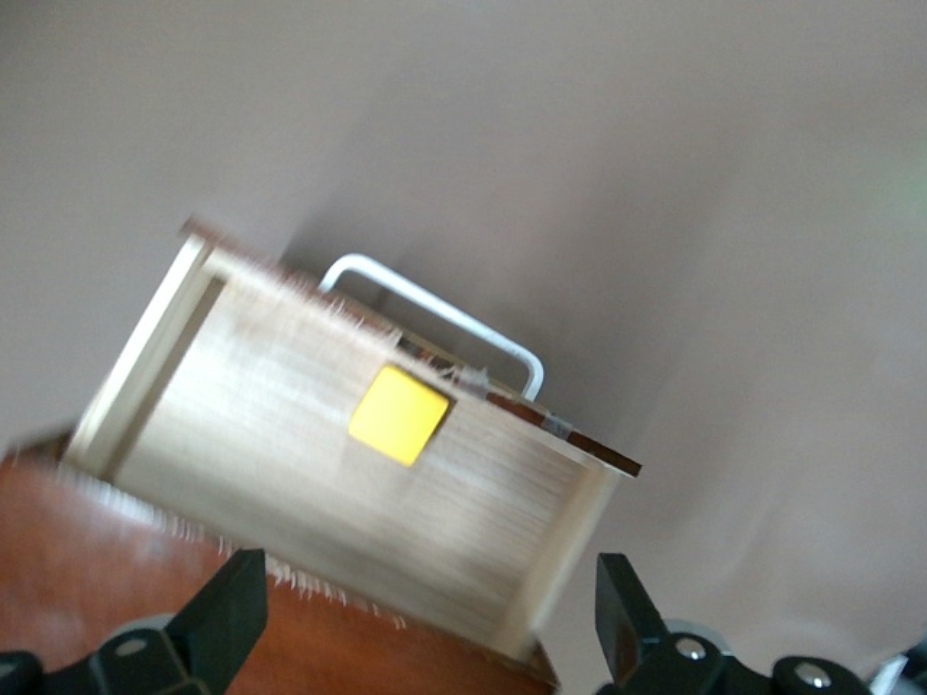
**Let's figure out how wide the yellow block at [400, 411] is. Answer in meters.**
0.053 meters or so.

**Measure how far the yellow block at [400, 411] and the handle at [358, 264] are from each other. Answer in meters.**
0.187 meters

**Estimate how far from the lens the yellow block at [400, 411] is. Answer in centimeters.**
It's roughly 38.6 centimeters from the lens.

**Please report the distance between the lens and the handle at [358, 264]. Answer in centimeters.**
51.7 centimeters from the camera.

